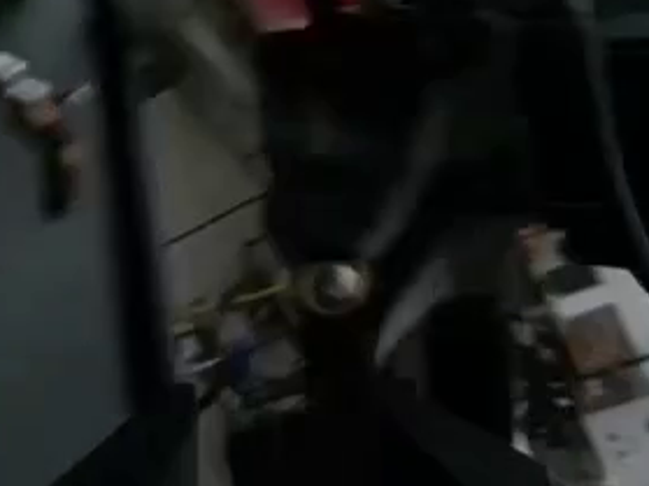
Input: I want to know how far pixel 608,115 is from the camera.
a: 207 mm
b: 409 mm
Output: a: 207 mm
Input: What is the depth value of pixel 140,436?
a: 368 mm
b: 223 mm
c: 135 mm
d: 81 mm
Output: d: 81 mm
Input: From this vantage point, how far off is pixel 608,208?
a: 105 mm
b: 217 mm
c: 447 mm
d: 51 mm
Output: b: 217 mm
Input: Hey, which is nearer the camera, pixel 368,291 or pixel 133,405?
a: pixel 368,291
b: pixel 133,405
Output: a: pixel 368,291
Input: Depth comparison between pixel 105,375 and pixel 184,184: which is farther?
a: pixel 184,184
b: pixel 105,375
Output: a: pixel 184,184
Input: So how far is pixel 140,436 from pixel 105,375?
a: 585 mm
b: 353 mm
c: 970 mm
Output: b: 353 mm
